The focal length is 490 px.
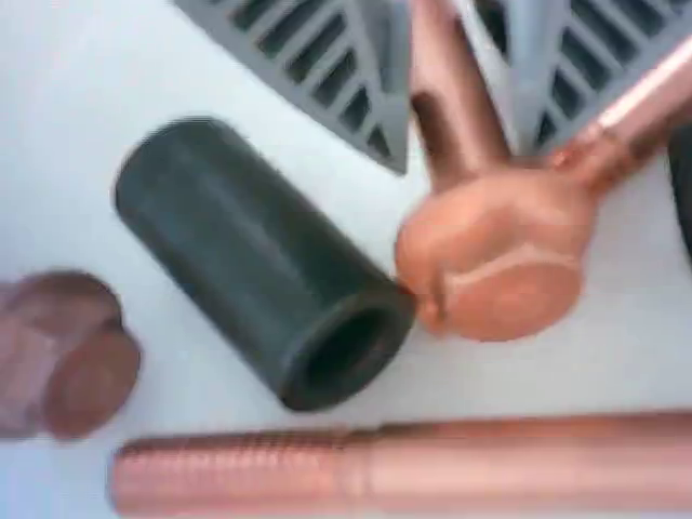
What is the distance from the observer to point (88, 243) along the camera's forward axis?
0.404 ft

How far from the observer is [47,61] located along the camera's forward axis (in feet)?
0.35

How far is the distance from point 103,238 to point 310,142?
0.188 feet

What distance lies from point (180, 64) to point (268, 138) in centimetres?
2.5

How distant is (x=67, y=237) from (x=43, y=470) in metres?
0.08

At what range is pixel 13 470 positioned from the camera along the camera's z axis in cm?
14.9

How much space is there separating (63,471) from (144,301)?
2.60 inches

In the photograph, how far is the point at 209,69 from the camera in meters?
0.11

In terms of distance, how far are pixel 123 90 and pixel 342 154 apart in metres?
0.05

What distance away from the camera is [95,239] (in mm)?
123

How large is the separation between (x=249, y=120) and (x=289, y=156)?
12mm

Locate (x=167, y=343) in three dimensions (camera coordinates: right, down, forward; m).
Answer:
(-0.049, 0.023, 0.135)

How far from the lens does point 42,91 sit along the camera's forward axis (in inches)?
4.31

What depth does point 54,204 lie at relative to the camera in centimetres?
11.9

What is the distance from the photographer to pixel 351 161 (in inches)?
4.62

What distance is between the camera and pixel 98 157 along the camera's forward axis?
115 mm

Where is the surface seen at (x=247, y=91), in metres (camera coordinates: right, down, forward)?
(-0.022, -0.038, 0.110)

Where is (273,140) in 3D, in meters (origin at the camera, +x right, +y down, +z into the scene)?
(-0.017, -0.028, 0.114)
